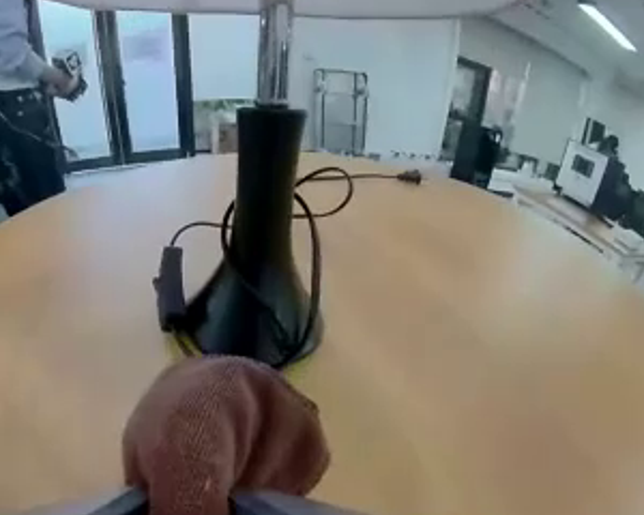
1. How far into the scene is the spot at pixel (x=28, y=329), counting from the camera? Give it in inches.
The spot at pixel (x=28, y=329) sits about 6.0 inches away.
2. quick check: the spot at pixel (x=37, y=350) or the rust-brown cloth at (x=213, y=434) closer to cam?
Pretty sure it's the rust-brown cloth at (x=213, y=434).
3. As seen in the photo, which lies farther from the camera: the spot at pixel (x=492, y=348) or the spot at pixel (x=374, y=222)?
The spot at pixel (x=374, y=222), I'd say.
